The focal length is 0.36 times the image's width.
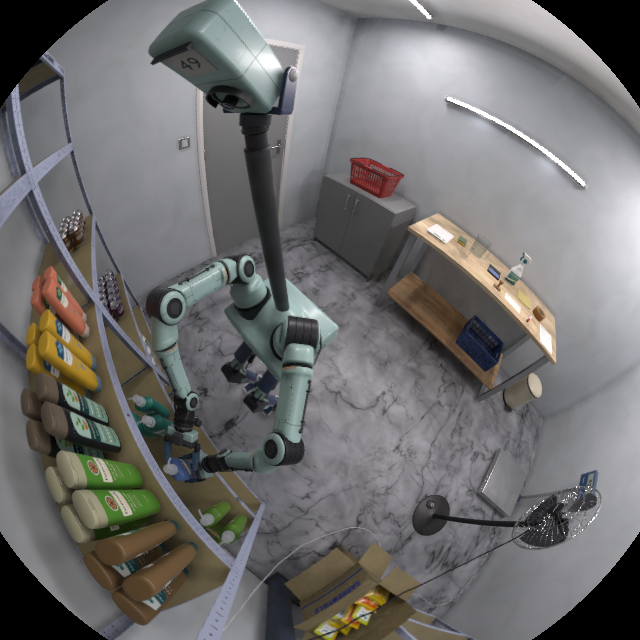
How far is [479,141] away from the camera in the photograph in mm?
1065

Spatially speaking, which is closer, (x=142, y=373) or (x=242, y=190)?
(x=142, y=373)

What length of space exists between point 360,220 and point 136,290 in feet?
6.982

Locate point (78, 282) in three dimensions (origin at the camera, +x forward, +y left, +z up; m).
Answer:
(0.442, 0.773, 0.120)

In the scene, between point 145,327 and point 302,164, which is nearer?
point 145,327

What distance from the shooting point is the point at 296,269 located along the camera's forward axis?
7.184 feet

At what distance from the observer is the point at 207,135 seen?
3.907 feet

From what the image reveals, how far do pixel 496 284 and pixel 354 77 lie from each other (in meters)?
2.245

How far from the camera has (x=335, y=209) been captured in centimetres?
200.7

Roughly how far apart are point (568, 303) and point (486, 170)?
1.258 metres

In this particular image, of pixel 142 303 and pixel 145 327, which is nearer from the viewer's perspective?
pixel 145 327

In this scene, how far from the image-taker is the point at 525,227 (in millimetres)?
1168

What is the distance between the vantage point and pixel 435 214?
1654 mm

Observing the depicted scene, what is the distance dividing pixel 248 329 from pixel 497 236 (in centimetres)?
192.3

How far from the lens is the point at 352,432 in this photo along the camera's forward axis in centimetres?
140.3

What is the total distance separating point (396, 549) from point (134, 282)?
2.898m

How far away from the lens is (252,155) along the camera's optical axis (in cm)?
33.2

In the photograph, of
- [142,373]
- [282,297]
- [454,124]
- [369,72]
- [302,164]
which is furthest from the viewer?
[302,164]

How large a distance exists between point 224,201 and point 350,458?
2.272 metres

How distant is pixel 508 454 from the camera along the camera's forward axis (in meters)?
1.362

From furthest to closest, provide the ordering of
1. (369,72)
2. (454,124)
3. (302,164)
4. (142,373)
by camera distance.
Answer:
(302,164), (369,72), (454,124), (142,373)

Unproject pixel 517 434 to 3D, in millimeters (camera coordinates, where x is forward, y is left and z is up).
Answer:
(1482, -1940, -1125)

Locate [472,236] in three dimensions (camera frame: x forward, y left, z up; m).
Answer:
(1.569, -1.286, 0.704)
